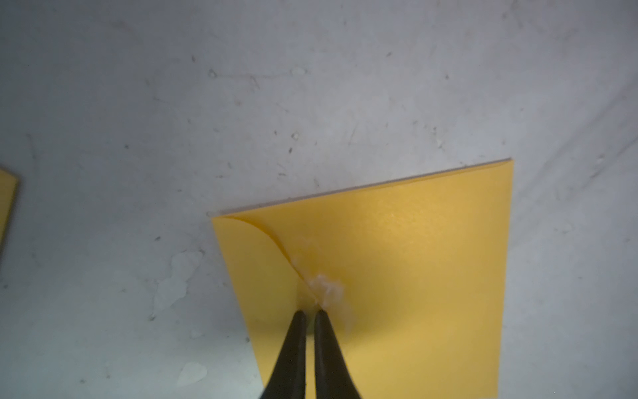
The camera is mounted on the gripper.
So how far away from us is the spot at pixel (253, 87) in this picture? Answer in cm.
7.1 centimetres

how far away is the envelope @ (397, 263) from the desk @ (311, 103)
Answer in cm.
6.5 centimetres

Checking: how far is the desk @ (311, 103) from my camera right now? Answer in cm.
7.3 centimetres

